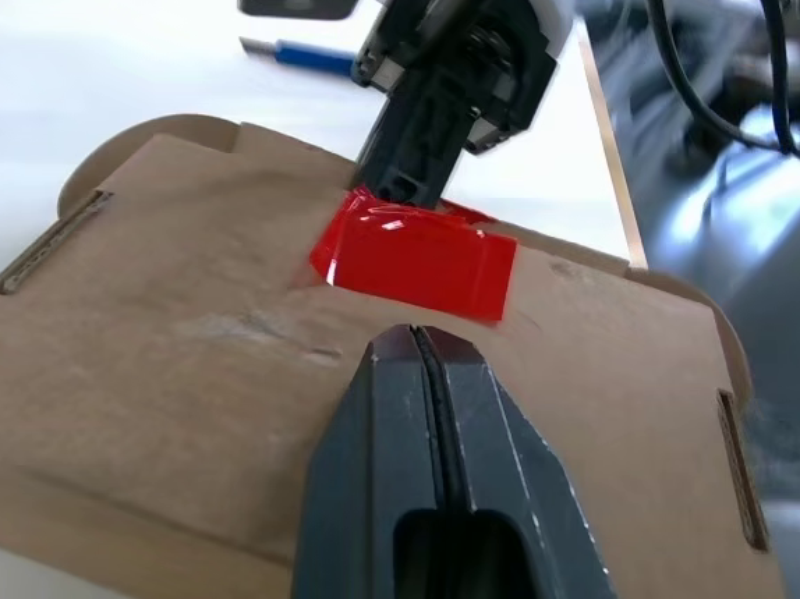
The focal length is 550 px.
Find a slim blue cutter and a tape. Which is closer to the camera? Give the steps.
Slim blue cutter: at (308, 55), depth ≈ 35.0 cm
Tape: at (411, 262), depth ≈ 12.6 cm
Comparison: 12.6 < 35.0
Closer to the camera: tape
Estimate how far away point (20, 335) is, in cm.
9.6
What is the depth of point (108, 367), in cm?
9.4
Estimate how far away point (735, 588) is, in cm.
9.1
